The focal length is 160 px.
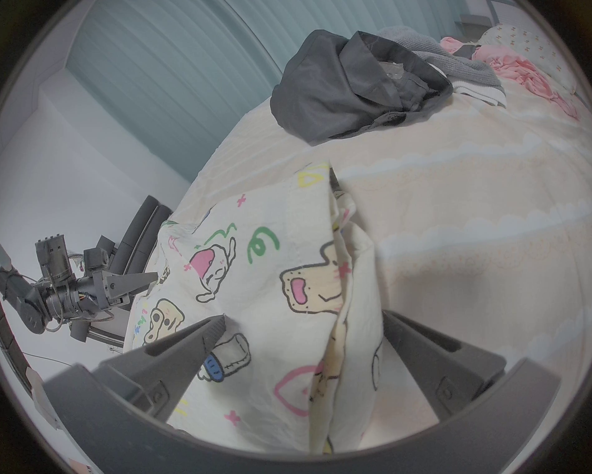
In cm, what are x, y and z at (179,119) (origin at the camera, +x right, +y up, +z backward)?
(-113.3, 114.1, -114.2)

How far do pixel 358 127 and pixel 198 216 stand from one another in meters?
0.321

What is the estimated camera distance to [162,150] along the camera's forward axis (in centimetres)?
138.0

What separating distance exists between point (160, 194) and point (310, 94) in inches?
82.62

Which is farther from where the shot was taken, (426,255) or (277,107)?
(277,107)

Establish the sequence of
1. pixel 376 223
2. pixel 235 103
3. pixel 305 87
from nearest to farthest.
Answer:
1. pixel 376 223
2. pixel 305 87
3. pixel 235 103

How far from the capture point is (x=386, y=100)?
12.3 cm

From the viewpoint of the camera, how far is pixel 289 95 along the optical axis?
206 mm

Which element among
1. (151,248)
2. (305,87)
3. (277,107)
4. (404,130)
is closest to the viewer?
(404,130)

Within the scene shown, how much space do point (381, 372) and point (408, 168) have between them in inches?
5.70

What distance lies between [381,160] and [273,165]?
155 millimetres

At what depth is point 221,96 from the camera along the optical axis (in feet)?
3.365

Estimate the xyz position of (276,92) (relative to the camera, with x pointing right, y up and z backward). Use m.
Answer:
(-0.036, 0.274, -0.241)

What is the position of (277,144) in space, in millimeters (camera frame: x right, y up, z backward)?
(-33, 168, -269)

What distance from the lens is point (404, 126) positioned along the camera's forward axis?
0.136 metres

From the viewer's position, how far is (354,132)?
0.562 feet

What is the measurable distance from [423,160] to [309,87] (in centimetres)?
16.3

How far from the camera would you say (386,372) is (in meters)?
0.060

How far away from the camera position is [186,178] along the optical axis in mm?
1781

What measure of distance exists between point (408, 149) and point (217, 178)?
39.6 centimetres

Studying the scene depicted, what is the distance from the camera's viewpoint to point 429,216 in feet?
0.287

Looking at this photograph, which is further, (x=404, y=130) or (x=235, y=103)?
(x=235, y=103)

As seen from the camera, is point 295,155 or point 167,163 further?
point 167,163
